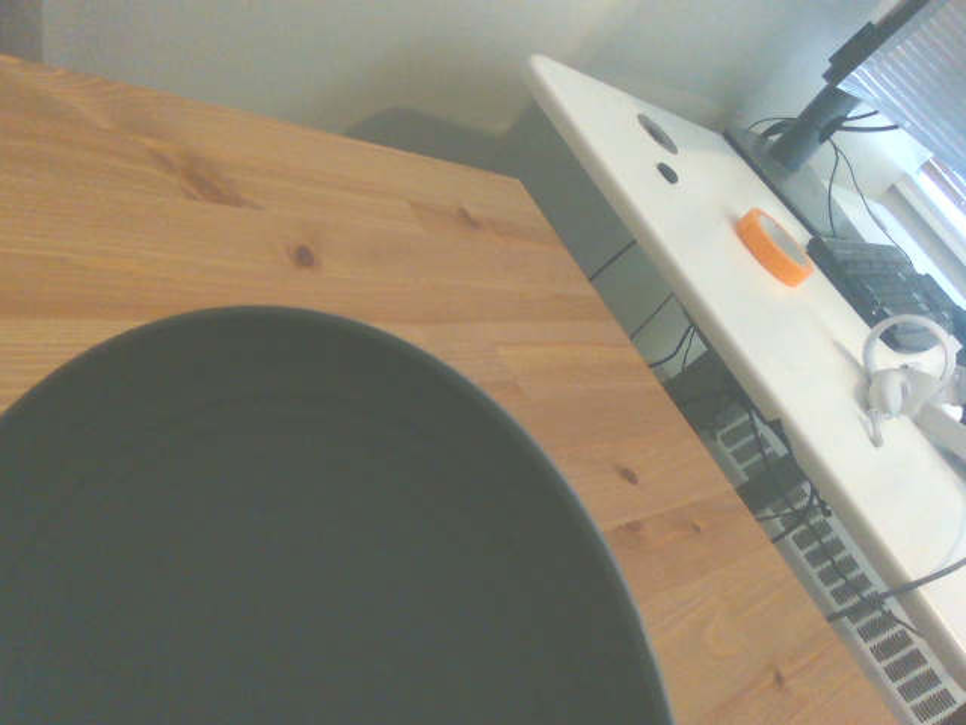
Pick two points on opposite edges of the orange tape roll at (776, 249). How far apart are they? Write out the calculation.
Actual size ~ 10.3 cm
Opposite edges: (744, 218), (804, 279)
Size in pixels = sqrt((804 - 744)**2 + (279 - 218)**2) = 86 px
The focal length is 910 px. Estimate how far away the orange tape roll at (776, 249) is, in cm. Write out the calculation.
Distance from the camera = focal length * actual size / size in pixels = 910 * 10.3 / 86 = 109.0 cm
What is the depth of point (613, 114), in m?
1.10
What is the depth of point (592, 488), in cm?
55.1
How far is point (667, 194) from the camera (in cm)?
103.0
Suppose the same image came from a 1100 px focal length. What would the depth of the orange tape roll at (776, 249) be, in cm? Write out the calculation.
Distance from the camera = focal length * actual size / size in pixels = 1100 * 10.3 / 86 = 131.7 cm
